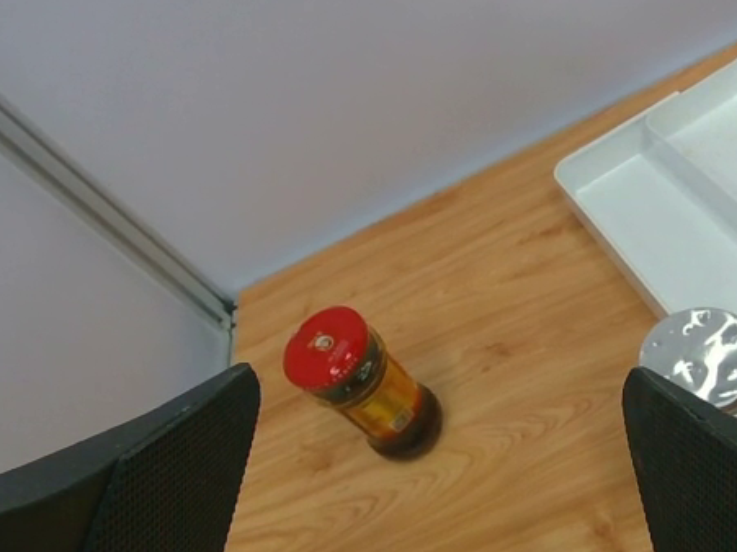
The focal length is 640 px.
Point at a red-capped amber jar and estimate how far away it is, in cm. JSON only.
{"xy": [339, 360], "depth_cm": 42.7}
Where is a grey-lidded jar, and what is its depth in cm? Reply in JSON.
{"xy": [705, 348], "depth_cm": 29.9}
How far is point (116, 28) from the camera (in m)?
0.56
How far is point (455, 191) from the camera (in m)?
0.70
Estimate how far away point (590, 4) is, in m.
0.62
